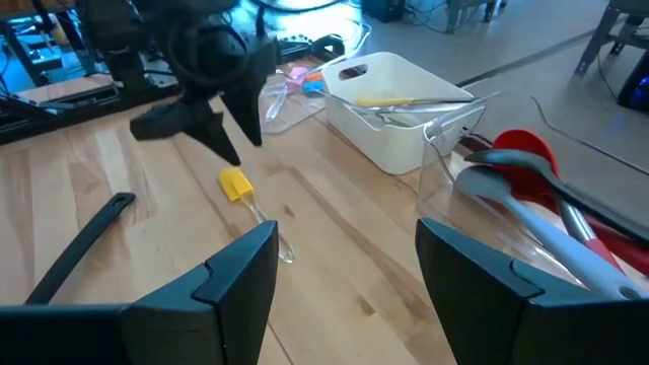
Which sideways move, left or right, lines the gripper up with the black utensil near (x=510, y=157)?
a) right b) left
a) right
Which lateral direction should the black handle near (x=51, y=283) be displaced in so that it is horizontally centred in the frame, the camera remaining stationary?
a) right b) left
a) right
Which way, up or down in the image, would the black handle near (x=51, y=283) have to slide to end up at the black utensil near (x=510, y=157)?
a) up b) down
a) up
